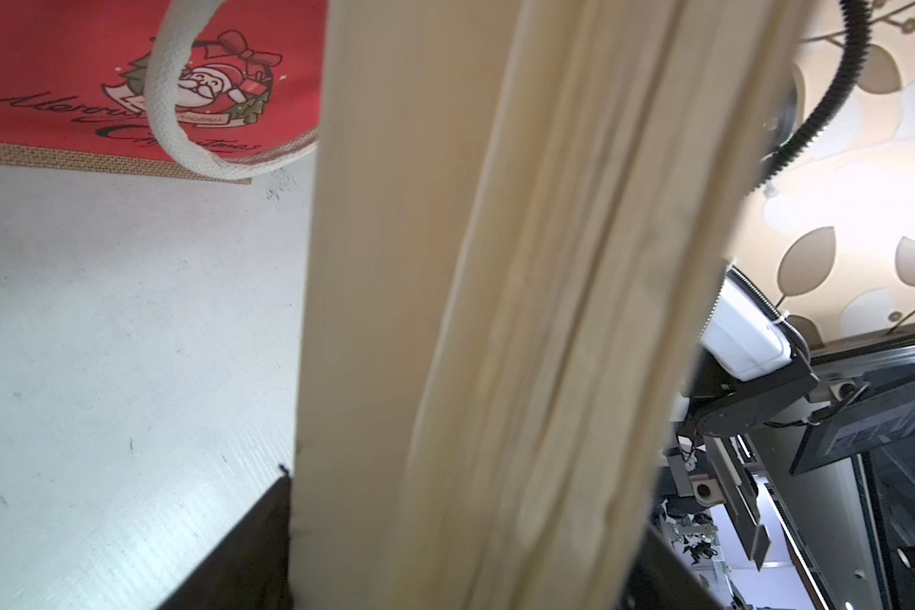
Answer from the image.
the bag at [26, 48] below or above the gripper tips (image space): above
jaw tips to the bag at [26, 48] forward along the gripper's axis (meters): 0.147
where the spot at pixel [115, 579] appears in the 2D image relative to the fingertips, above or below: below
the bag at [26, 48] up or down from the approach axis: up
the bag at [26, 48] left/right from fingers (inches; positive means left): 7.6
